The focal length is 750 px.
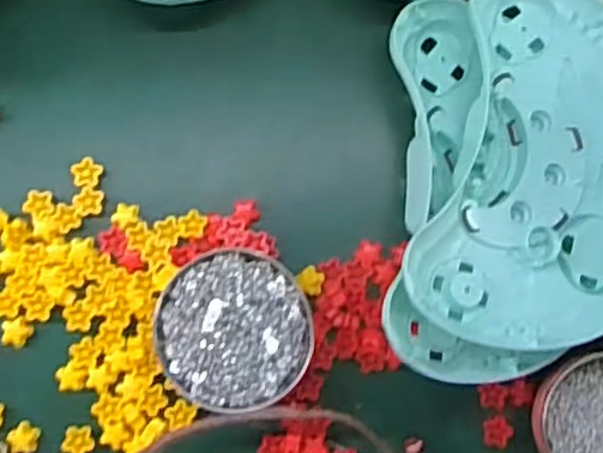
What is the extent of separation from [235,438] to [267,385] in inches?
2.51

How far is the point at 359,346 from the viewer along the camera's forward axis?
0.68 m

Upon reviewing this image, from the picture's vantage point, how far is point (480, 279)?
625mm

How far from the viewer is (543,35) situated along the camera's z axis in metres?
0.68

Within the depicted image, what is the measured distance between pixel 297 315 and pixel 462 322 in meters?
0.14

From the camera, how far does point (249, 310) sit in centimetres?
64.5

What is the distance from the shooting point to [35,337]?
0.67 metres

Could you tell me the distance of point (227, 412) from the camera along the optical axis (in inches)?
25.04

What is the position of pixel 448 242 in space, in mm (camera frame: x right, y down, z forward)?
(122, 13, 622)

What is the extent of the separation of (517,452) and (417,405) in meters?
0.10

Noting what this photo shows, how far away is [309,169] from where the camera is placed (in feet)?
2.29

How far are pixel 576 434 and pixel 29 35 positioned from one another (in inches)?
24.11

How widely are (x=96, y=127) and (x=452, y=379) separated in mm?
393

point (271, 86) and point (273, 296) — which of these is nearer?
point (273, 296)

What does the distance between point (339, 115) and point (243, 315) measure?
21.0 centimetres

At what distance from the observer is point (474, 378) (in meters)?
0.62

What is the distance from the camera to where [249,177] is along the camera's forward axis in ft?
2.28

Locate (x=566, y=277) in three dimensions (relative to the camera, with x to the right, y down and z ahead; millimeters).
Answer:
(228, 44, 648)

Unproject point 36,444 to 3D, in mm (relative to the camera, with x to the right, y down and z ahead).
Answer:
(-233, 191, 663)
